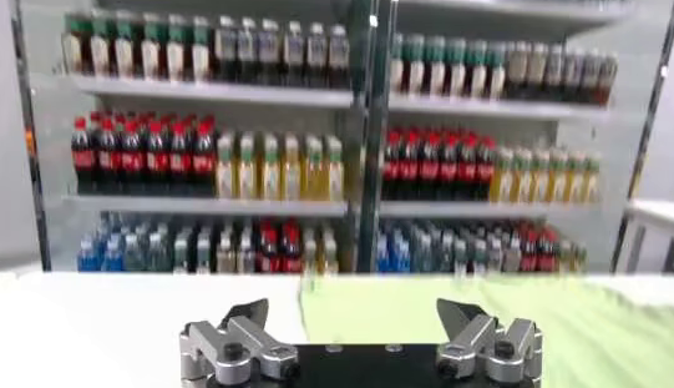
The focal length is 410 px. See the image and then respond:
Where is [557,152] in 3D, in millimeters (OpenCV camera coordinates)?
(819, -151, 1538)

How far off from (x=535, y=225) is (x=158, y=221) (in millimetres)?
1461

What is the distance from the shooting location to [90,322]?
49.8 centimetres

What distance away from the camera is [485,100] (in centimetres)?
145.3

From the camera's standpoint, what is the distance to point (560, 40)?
69.09 inches

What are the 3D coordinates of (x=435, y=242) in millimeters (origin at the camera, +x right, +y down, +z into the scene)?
(361, 179, 1512)

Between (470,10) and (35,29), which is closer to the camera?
(35,29)

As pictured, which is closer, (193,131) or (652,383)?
(652,383)

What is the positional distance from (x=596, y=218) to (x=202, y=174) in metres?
1.468

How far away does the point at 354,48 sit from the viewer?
131.8 cm

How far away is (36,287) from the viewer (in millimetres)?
565

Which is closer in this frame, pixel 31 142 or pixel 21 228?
pixel 31 142

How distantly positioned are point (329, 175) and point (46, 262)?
35.70 inches

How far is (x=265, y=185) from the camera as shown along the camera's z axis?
1.347 metres

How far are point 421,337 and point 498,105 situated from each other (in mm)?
1097

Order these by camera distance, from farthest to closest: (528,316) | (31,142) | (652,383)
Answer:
(31,142), (528,316), (652,383)

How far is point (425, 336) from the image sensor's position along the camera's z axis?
1.739 ft

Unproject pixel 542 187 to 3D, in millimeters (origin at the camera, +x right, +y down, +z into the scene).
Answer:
(749, -22, 1506)

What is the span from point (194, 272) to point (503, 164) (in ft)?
3.747

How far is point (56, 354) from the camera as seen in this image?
43.6 centimetres

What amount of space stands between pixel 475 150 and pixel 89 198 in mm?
1278

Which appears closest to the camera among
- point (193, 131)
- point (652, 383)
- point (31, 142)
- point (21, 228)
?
point (652, 383)

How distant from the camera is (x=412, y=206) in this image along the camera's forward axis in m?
1.405
